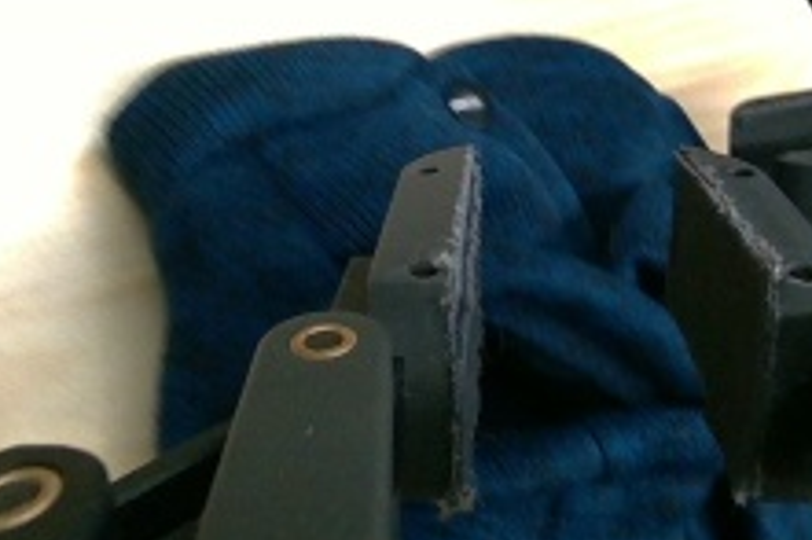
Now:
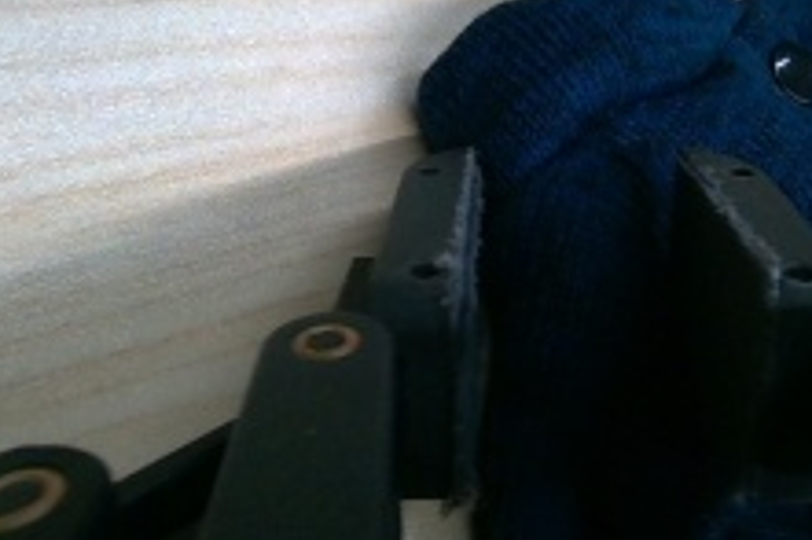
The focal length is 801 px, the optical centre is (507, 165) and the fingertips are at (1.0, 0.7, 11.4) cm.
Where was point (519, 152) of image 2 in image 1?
[172, 168]
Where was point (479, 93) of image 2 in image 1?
[143, 128]
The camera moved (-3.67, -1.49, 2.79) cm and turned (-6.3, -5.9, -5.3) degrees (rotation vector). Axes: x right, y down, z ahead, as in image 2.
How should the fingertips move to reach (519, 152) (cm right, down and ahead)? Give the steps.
Same point in image 1: (172, 168)
Lens distortion: small
Without the rotation = (172, 168) rotated by (6.3, 5.9, 5.3) degrees = (268, 55)
Disparity in x = 268 - 519 = -251 px
Pixels from centre = 268 - 507 = -239 px
Depth = (focal length * move right - pixels from centre * move ahead) / disparity = (801 * (-3.67) - (-239) * 2.79) / (-251) = (-2939.67 - (-666.81)) / (-251) = -2272.86 / (-251) = 9.1 cm
Right of the camera = (x - centre x) * depth / focal length = (519 - 507) * 9.1 / 801 = 0.1 cm
Down from the camera = (y - centre y) * depth / focal length = (152 - 165) * 9.1 / 801 = -0.1 cm
From the fingertips = (right, down, depth) - fingertips = (0.1, -0.1, 9.1) - (1.0, 0.7, 11.4) = (-0.9, -0.8, -2.3) cm
If I closed now, would that point be between the fingertips? maybe
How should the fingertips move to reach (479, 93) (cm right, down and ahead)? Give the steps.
Same point in image 1: (143, 128)
Lens distortion: small
Without the rotation = (143, 128) rotated by (6.3, 5.9, 5.3) degrees = (243, 13)
Disparity in x = 243 - 479 = -236 px
Pixels from centre = 243 - 507 = -264 px
Depth = (focal length * move right - pixels from centre * move ahead) / disparity = (801 * (-3.67) - (-264) * 2.79) / (-236) = (-2939.67 - (-736.56)) / (-236) = -2203.11 / (-236) = 9.3 cm
Right of the camera = (x - centre x) * depth / focal length = (479 - 507) * 9.3 / 801 = -0.3 cm
Down from the camera = (y - centre y) * depth / focal length = (93 - 165) * 9.3 / 801 = -0.8 cm
From the fingertips = (right, down, depth) - fingertips = (-0.3, -0.8, 9.3) - (1.0, 0.7, 11.4) = (-1.3, -1.5, -2.1) cm
If I closed now, would that point be between the fingertips? no
